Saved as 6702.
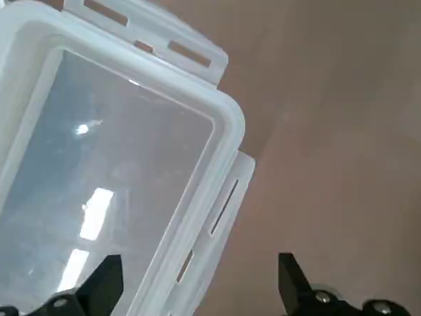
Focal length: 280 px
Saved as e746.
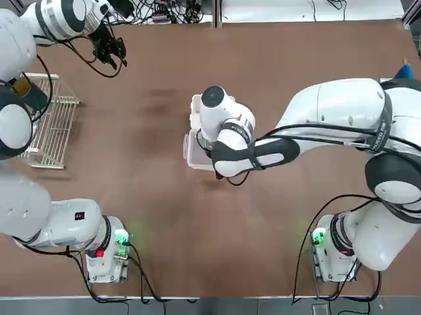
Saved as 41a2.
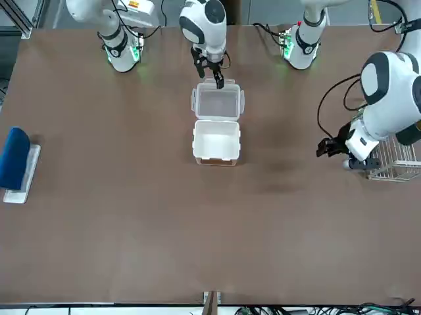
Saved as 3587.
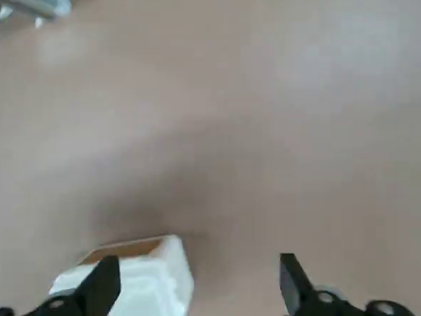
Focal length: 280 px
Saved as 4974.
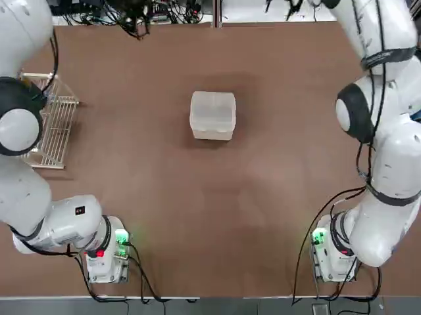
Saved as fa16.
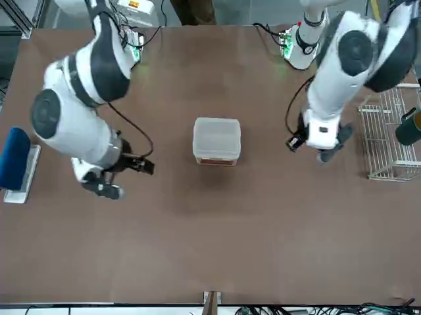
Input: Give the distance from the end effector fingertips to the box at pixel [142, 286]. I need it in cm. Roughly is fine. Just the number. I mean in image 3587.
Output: 34
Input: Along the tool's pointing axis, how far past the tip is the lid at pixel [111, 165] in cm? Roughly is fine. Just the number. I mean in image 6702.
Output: 12
